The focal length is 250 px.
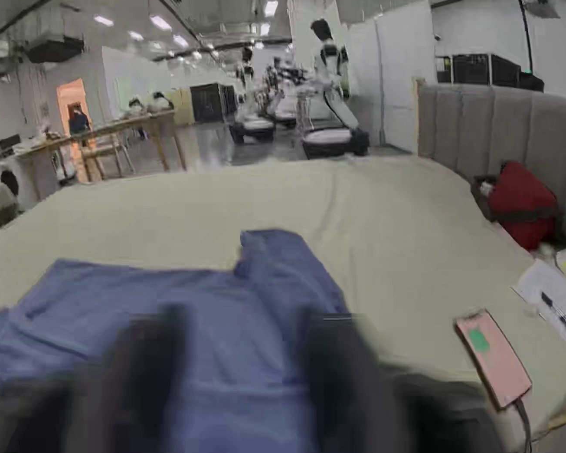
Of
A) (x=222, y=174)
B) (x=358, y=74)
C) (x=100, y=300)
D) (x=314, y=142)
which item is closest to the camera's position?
(x=100, y=300)

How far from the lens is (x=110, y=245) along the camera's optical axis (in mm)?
522

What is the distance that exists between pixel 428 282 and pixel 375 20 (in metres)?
3.486

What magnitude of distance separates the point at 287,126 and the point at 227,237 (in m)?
4.484

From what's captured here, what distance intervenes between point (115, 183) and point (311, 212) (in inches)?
38.55

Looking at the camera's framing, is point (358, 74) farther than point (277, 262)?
Yes

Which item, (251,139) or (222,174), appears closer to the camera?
(222,174)

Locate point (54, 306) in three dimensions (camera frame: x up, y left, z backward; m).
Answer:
(-0.167, 0.415, -0.310)

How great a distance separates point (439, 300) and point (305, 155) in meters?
2.743

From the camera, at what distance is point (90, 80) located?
450.1 centimetres

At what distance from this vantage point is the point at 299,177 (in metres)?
0.906

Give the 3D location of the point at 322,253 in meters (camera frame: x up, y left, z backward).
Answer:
(-0.054, -0.081, -0.493)

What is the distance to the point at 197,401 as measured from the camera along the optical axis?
0.221 m

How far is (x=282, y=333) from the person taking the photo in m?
0.310

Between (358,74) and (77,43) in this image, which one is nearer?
(358,74)

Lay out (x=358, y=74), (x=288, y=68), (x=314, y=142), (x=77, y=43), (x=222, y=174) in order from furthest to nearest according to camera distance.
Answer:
(x=77, y=43)
(x=358, y=74)
(x=314, y=142)
(x=288, y=68)
(x=222, y=174)

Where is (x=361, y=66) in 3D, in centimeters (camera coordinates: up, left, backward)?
(228.1, -125.7, -301.4)

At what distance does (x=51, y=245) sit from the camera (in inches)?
19.97

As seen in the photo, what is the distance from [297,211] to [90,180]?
324.4 centimetres

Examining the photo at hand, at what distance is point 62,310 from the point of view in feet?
0.996

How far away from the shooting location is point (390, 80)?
258.5 cm

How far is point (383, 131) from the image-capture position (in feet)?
10.040

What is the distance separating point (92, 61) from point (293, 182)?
7496mm
